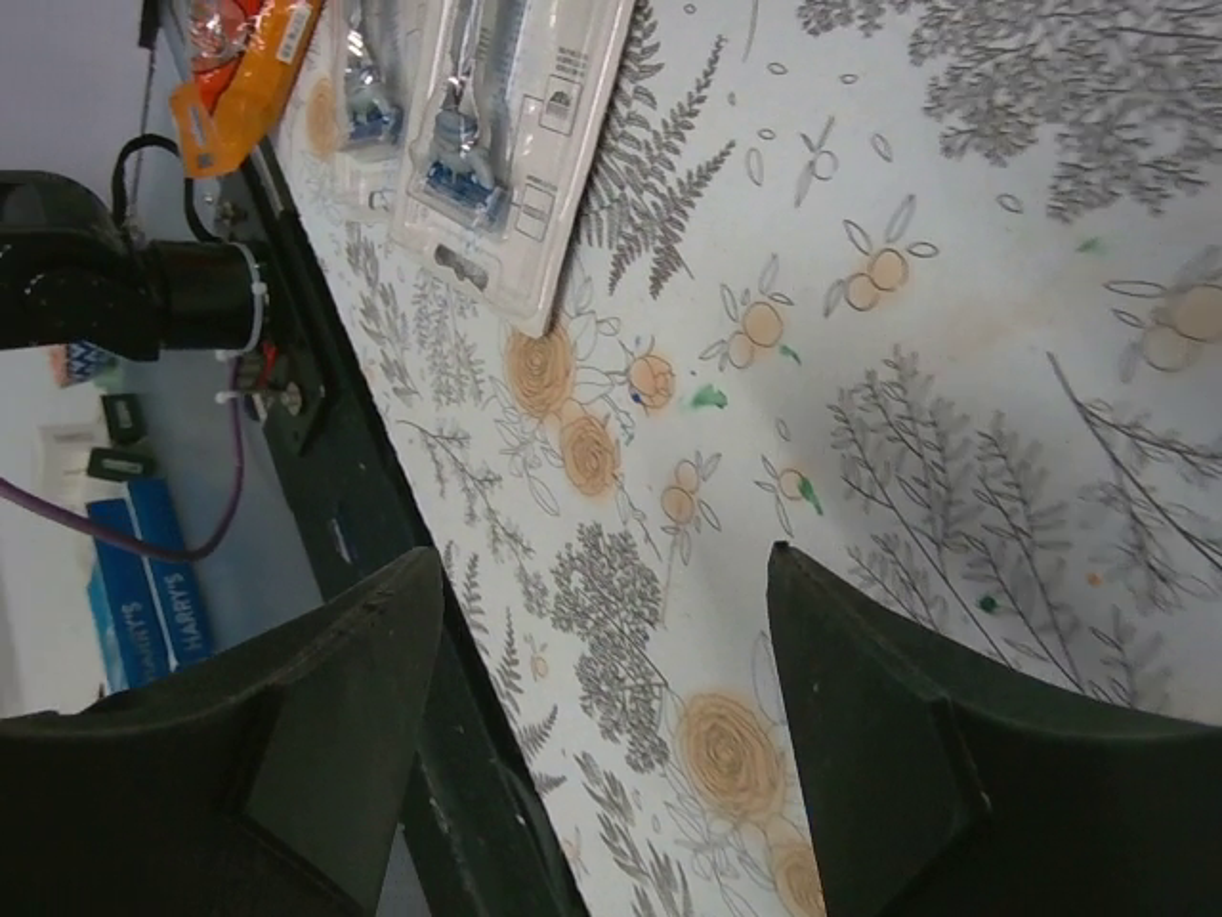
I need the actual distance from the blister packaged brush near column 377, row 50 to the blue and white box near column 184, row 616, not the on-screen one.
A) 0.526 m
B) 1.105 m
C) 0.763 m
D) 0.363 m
A
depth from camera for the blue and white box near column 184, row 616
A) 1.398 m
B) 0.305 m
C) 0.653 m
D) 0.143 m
C
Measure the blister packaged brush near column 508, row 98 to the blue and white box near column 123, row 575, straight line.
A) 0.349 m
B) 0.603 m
B
